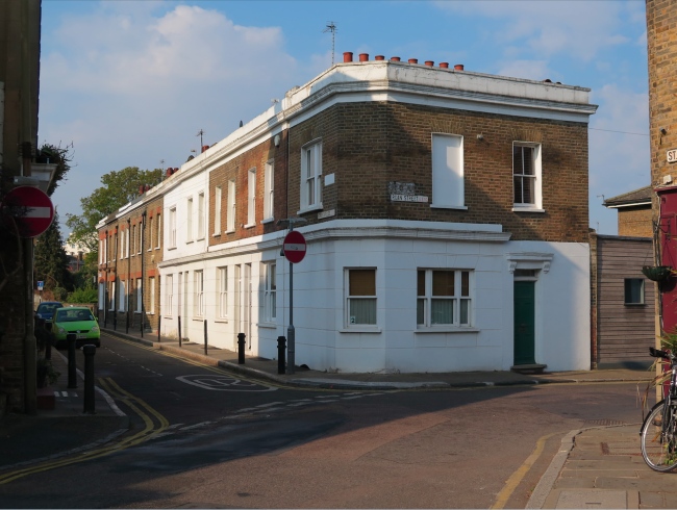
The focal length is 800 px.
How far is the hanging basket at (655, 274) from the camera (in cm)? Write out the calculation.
Opposite edges: (642, 273), (673, 273)
True span ≈ 38.6 cm
Span in the image = 673 − 642 = 31 px
Distance = focal length × true span / span in the image = 800 × 38.6 / 31 = 996.1 cm
